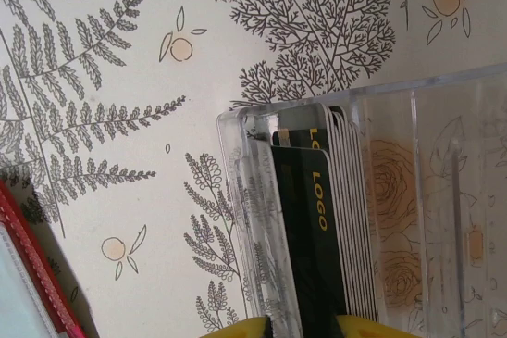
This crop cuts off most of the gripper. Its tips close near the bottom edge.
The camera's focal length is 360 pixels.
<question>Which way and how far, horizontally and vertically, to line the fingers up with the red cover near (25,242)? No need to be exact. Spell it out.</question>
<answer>Left by eighty-nine millimetres / up by nine millimetres.</answer>
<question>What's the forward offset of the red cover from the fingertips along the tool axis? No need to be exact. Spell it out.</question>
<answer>Twenty-nine millimetres.</answer>
